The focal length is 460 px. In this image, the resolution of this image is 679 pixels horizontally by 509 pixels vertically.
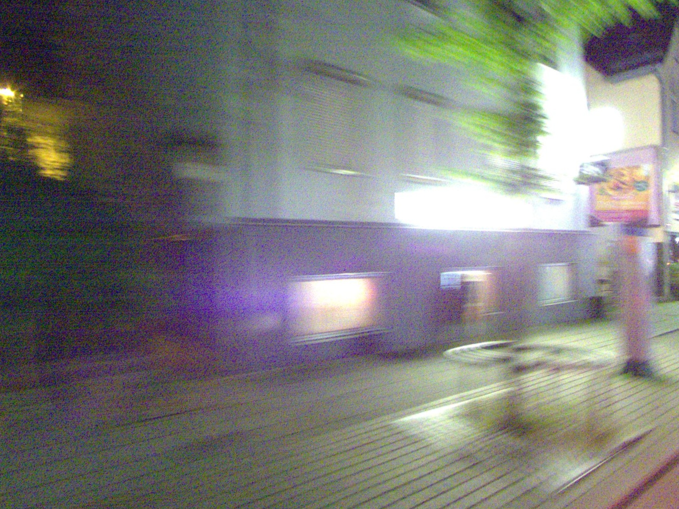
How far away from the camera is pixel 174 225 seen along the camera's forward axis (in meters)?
7.17

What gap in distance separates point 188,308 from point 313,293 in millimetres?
1788

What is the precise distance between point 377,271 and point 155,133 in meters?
4.26

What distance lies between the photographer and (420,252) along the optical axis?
7.21 metres

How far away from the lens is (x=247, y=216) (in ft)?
18.7

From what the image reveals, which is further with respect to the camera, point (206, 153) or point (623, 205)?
point (623, 205)

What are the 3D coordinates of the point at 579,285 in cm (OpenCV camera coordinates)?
(548, 68, 1018)

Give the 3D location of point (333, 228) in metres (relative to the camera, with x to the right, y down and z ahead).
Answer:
(-0.09, -0.34, 6.25)

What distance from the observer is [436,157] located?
7.66 meters

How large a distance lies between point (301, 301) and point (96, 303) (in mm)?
2282

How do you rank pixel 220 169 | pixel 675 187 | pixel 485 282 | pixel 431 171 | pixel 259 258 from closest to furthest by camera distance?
pixel 259 258 → pixel 220 169 → pixel 431 171 → pixel 485 282 → pixel 675 187

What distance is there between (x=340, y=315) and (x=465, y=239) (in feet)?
8.78

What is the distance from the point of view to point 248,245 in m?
5.57

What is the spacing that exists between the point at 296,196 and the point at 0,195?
10.2 feet

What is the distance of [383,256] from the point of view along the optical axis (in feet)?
22.2

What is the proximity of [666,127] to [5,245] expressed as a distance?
17.4 meters

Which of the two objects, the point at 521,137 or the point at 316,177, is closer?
the point at 521,137

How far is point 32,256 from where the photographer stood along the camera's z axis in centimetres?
443

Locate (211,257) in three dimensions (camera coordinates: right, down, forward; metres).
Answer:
(-1.49, 0.04, 5.46)

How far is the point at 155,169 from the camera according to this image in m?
7.73

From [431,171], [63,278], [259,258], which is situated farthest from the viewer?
[431,171]

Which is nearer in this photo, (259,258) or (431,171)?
(259,258)

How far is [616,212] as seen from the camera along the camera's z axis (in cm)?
1540
